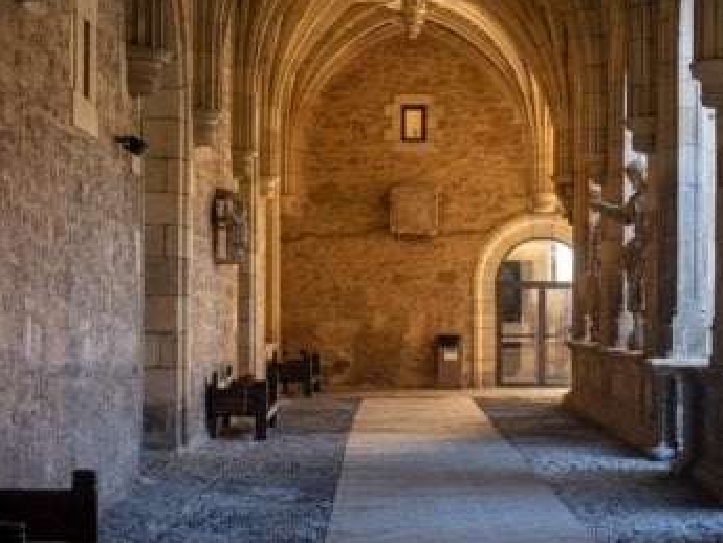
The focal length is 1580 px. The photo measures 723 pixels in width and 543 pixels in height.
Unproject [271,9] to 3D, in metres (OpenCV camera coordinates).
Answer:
(-1.02, -2.97, 17.95)

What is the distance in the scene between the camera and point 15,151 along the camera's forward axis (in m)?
6.98

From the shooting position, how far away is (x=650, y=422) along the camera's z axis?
476 inches

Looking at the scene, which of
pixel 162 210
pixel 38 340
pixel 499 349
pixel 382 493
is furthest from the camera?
pixel 499 349

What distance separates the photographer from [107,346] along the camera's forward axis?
9171 millimetres

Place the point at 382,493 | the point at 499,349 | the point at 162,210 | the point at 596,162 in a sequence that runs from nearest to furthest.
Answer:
the point at 382,493, the point at 162,210, the point at 596,162, the point at 499,349

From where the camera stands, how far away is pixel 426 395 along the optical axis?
22045mm

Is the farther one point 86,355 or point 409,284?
point 409,284

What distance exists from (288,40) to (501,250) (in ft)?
19.7

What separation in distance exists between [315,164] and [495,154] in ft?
9.53

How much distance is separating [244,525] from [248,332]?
372 inches

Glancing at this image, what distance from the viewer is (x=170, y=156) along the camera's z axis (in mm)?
12506

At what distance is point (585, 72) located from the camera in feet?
54.1

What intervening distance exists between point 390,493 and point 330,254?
15.8 meters

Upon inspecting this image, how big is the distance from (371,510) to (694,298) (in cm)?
408

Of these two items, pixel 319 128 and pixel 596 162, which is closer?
pixel 596 162

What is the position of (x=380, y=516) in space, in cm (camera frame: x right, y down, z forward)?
(10, 130, 850)

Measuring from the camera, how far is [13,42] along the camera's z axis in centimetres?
692

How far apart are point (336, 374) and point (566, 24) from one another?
8.28 metres

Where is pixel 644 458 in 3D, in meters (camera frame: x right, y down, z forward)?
(2.10, 1.38, 11.69)

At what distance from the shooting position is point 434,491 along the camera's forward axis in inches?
380

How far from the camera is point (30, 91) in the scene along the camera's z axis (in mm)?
7234

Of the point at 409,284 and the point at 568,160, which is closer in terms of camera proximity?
the point at 568,160
